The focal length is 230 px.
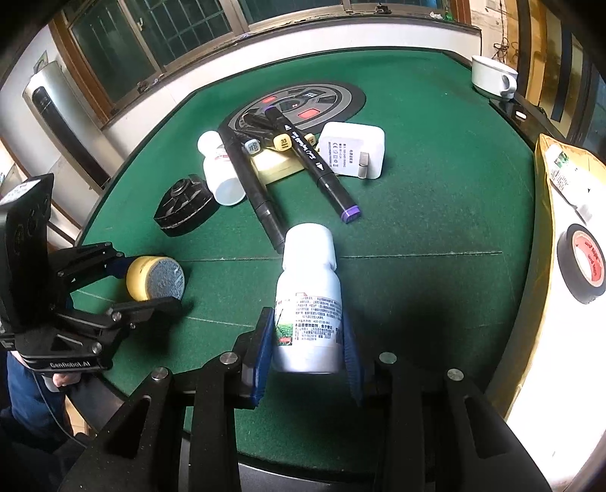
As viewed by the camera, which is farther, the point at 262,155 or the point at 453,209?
the point at 262,155

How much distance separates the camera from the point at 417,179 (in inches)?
6.58

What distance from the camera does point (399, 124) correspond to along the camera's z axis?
211 millimetres

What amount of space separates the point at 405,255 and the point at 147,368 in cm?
21.1

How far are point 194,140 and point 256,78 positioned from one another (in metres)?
0.293

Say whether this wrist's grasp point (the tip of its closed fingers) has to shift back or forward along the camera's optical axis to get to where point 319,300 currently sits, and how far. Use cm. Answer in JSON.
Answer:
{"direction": "back", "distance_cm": 2.6}

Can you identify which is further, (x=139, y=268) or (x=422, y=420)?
(x=139, y=268)

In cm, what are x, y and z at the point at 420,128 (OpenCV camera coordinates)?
(12.6, -13.9, 20.2)

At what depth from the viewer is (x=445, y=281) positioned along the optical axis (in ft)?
0.406

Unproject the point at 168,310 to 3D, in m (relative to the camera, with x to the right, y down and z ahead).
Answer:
(-0.094, 0.038, 0.140)

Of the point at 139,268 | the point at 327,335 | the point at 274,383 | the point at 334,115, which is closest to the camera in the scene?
the point at 327,335

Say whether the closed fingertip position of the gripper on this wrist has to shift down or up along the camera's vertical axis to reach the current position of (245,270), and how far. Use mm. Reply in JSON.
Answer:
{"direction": "up", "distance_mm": 27}

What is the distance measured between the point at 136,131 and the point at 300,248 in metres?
1.942

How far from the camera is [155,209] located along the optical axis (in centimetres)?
24.5

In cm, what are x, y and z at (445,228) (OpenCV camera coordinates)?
(9.9, -1.9, 14.0)

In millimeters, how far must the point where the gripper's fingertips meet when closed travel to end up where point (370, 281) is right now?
45

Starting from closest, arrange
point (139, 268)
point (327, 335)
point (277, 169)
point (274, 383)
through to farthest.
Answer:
point (327, 335) < point (274, 383) < point (139, 268) < point (277, 169)

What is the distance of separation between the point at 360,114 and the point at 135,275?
28.3 centimetres

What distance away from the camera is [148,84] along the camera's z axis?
0.985 m

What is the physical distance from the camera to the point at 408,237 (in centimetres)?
14.4

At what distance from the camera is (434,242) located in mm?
138

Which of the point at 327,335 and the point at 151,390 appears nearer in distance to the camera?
the point at 151,390

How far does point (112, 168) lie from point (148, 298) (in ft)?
6.124

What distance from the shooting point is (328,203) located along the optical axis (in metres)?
0.175

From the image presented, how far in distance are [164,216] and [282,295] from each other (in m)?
0.150

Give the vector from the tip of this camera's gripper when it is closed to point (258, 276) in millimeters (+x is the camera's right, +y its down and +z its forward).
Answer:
(-33, -22, 28)

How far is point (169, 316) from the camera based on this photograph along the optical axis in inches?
6.28
